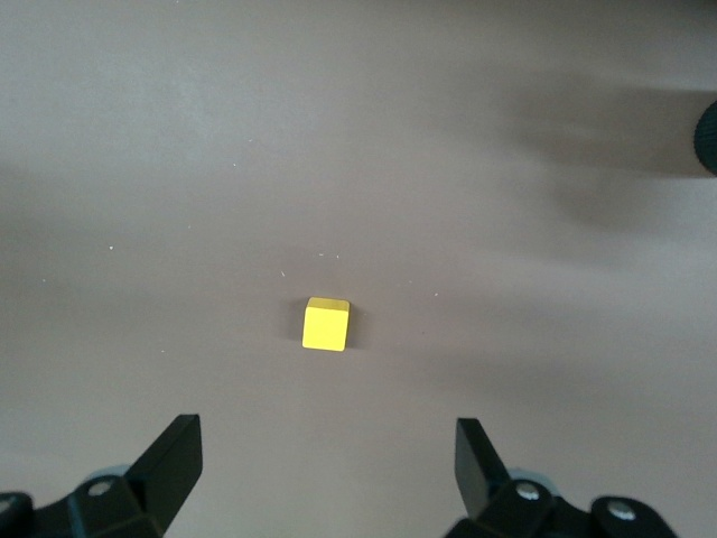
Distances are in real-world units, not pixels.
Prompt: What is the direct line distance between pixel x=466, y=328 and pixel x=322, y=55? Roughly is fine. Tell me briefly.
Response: Roughly 37 cm in a straight line.

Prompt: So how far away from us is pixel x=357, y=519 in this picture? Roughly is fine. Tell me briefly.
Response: Depth: 61 cm.

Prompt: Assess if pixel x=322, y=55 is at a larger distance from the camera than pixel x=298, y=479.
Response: No

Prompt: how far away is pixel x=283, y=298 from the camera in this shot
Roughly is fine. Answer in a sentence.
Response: It's roughly 55 cm from the lens.

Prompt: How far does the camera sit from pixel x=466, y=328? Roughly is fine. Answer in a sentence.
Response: It's about 55 cm away.

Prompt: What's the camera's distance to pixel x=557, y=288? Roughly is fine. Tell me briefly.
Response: Looks like 54 cm.

